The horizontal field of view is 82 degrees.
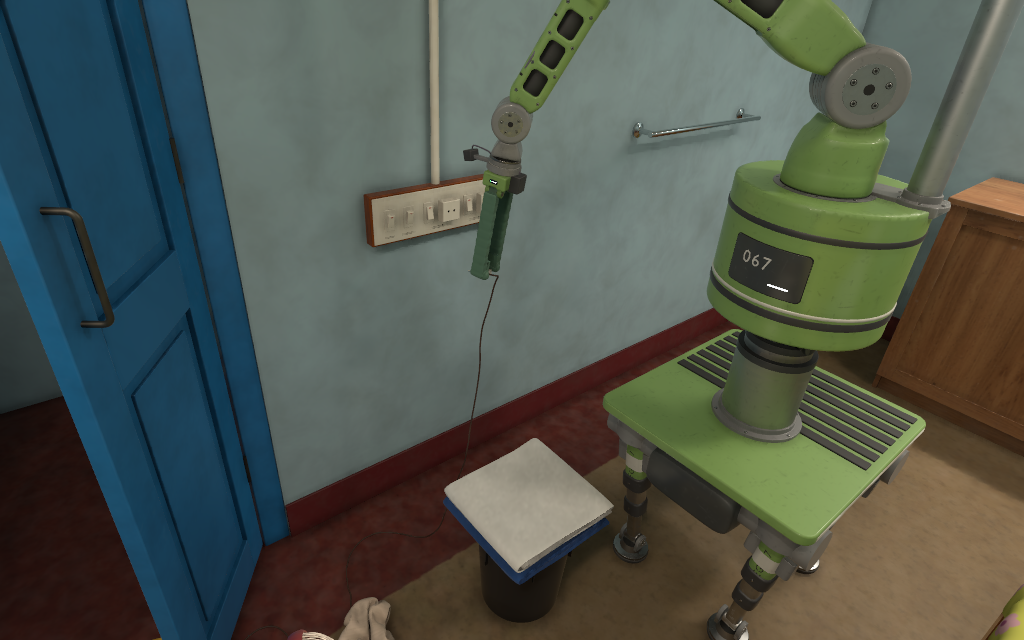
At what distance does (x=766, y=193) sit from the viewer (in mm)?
1023

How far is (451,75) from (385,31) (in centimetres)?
18.6

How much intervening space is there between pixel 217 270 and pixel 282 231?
0.492ft

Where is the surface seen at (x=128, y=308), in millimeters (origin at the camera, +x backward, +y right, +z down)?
(-911, -592, -18)

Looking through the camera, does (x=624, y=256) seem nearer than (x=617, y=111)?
No

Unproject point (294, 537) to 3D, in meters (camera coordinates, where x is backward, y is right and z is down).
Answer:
(-1.618, -0.596, 0.596)

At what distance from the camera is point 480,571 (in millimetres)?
1462

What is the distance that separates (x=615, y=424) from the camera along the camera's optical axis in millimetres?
1450

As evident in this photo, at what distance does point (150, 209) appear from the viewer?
38.78 inches

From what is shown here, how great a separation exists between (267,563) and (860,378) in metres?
2.312

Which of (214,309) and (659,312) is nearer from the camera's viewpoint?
(214,309)

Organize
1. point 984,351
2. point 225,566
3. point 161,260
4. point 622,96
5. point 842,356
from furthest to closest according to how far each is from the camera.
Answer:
point 842,356 → point 984,351 → point 622,96 → point 225,566 → point 161,260

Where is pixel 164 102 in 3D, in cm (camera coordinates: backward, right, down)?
(-102.0, -60.1, -37.6)

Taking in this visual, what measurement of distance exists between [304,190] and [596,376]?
137.3cm

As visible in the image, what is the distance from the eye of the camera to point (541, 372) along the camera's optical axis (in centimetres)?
204.5

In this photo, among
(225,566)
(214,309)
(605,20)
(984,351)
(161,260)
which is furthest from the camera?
(984,351)

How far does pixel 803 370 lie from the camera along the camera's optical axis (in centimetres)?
120.8

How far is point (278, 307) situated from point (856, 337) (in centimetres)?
116.8

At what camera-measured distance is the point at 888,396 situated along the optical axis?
2354 millimetres

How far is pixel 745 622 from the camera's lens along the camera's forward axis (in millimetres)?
1389

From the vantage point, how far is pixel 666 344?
8.277 ft

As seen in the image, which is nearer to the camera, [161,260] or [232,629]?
[161,260]

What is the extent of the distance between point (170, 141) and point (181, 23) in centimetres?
19.5
